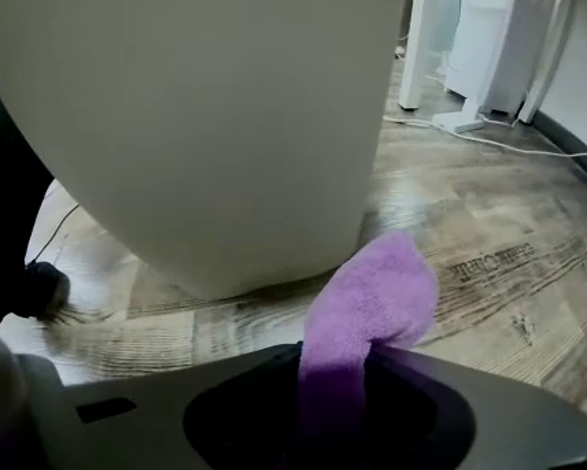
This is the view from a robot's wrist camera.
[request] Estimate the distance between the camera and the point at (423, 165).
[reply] Roughly 14.4 inches
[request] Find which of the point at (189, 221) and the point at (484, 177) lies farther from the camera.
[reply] The point at (484, 177)
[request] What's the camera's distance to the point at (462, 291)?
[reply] Roughly 7.8 inches
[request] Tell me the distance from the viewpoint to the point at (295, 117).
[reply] Roughly 4.4 inches
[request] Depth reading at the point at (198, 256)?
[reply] Roughly 6.9 inches
